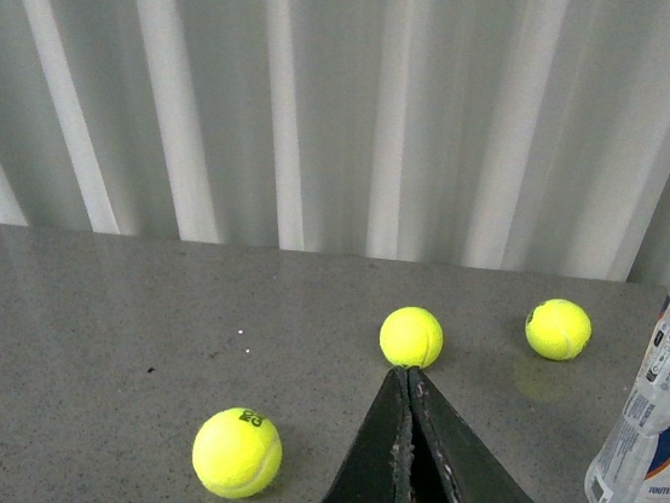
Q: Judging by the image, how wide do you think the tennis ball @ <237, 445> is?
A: Best guess: 66 mm.
